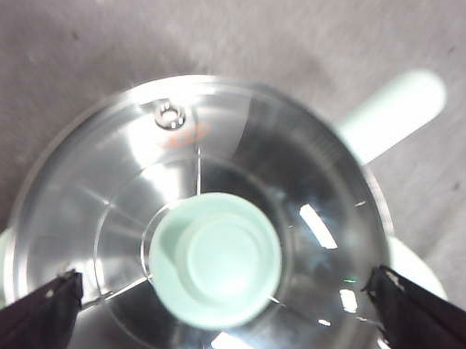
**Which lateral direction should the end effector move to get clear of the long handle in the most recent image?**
left

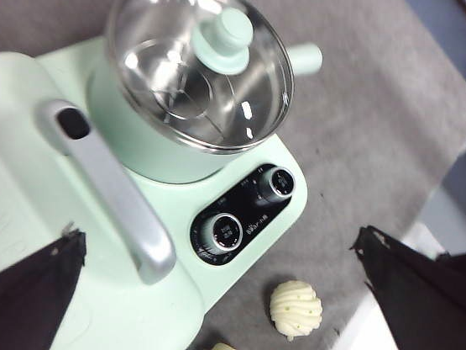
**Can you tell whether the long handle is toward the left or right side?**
left

